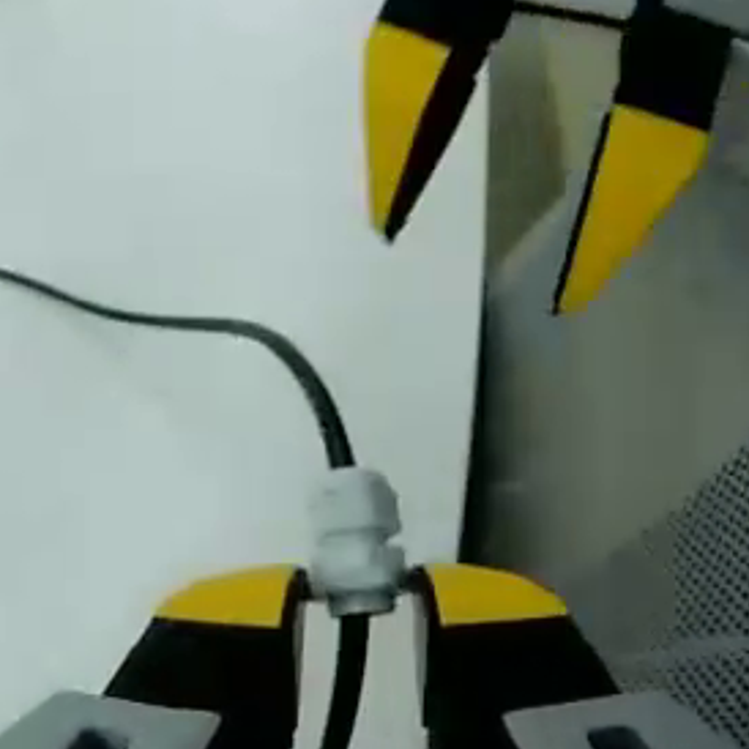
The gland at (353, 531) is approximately 17 millimeters in width.
